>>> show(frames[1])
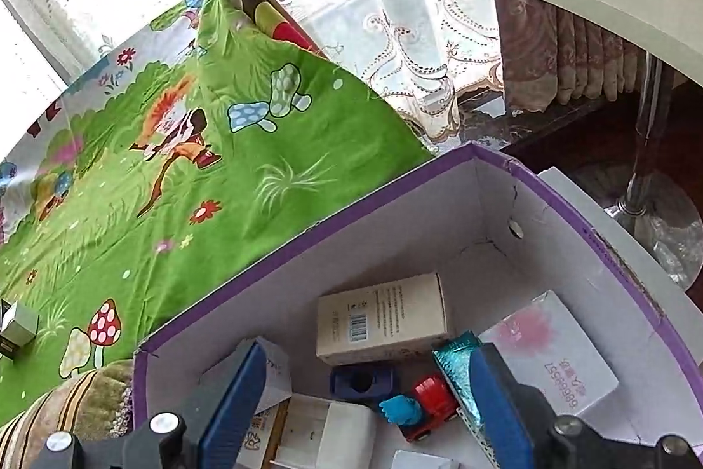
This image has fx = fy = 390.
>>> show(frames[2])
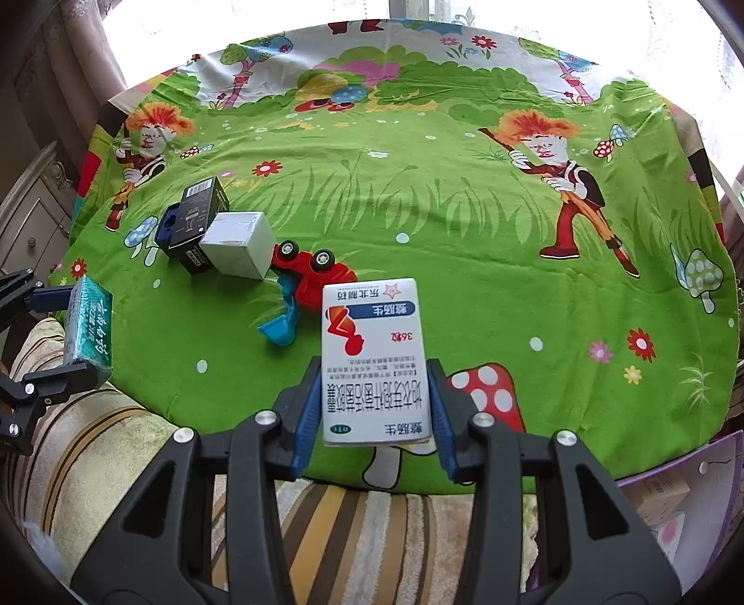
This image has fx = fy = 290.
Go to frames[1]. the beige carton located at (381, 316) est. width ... 55 mm.
